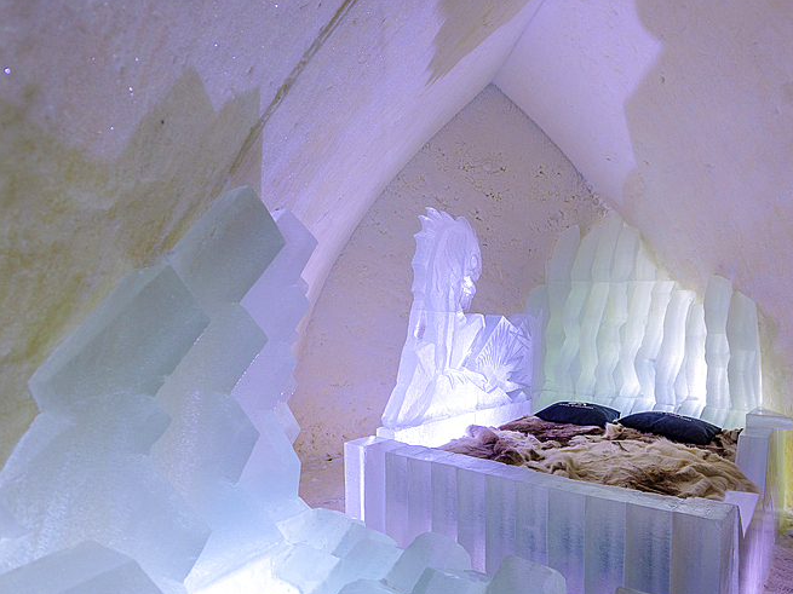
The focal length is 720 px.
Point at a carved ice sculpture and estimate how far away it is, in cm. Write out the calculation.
Position in the image: (454, 344)
Edges: (447, 213), (457, 433)
Apparent size = √((457 − 447)² + (433 − 213)²) = 220 px
Real size ≈ 137.5 cm
Distance from the camera = focal length × real size / apparent size = 720 × 137.5 / 220 = 450.0 cm
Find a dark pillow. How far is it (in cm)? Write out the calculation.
Position in the image: (672, 427)
Edges: (619, 419), (718, 433)
Apparent size = √((718 − 619)² + (433 − 419)²) = 100 px
Real size ≈ 65.9 cm
Distance from the camera = focal length × real size / apparent size = 720 × 65.9 / 100 = 474.5 cm
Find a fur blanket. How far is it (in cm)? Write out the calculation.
Position in the image: (610, 456)
Edges: (438, 447), (756, 485)
Apparent size = √((756 − 438)² + (485 − 447)²) = 320 px
Real size ≈ 180.5 cm
Distance from the camera = focal length × real size / apparent size = 720 × 180.5 / 320 = 406.1 cm
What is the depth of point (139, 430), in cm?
190.8
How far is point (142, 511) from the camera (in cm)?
190.1
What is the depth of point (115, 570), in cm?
170.8
